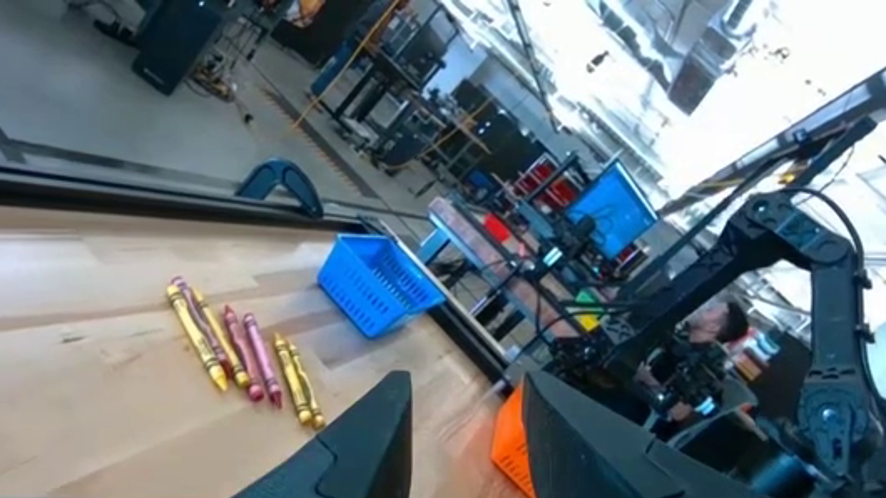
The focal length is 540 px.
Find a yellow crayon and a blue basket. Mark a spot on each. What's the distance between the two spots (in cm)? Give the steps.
Yellow crayon: at (174, 293), depth ≈ 38.0 cm
Blue basket: at (371, 278), depth ≈ 54.8 cm
Difference in the image plane ≈ 12.4 cm
Depth difference = 54.8 - 38.0 = 16.8 cm
Straight-line distance = sqrt(difference in the image plane^2 + depth difference^2) = sqrt(12.4^2 + 16.8^2) = 20.9 cm
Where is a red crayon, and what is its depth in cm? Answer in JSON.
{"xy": [248, 316], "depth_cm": 42.3}
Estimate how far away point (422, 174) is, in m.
4.671
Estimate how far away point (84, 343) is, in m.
0.299
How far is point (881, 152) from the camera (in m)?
3.278
